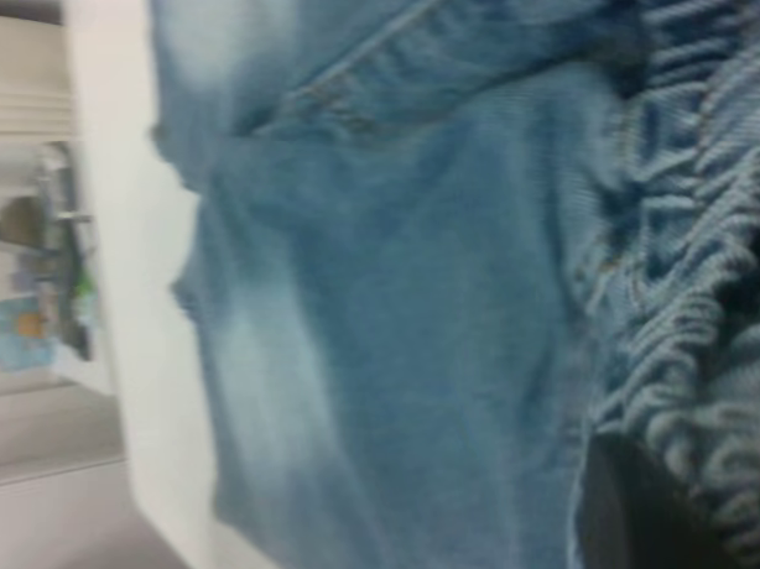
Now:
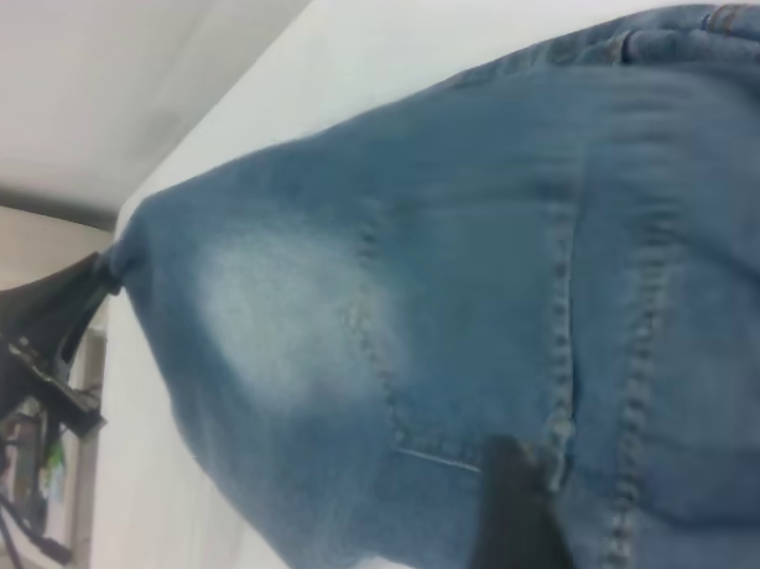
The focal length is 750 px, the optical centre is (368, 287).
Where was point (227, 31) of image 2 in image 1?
out of view
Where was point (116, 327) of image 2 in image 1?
[91, 128]
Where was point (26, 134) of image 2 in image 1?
out of view
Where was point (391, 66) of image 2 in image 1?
out of view
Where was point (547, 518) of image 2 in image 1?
on the gripper
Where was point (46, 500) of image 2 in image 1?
[85, 327]
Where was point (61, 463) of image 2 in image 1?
[90, 289]
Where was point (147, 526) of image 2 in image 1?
[155, 327]
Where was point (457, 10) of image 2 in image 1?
out of view
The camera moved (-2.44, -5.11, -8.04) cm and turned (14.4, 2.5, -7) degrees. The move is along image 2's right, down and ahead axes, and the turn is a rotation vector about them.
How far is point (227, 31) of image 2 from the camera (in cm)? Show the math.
Match in image 1: out of view, so can't triangulate
Depth ≈ 62.3 cm
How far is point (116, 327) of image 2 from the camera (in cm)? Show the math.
Match in image 1: (91, 128)
Lens distortion: small
With the camera's turn undone = (91, 128) rotated by (-14.4, -2.5, 7) degrees = (71, 283)
Shift in x = 71 - 116 = -45 px
Pixels from centre = 71 - 368 = -297 px
Depth = (focal length * move right - pixels from centre * move ahead) / shift = (750 * (-2.44) - (-297) * (-8.04)) / (-45) = (-1830 - 2387.88) / (-45) = -4217.88 / (-45) = 93.7 cm
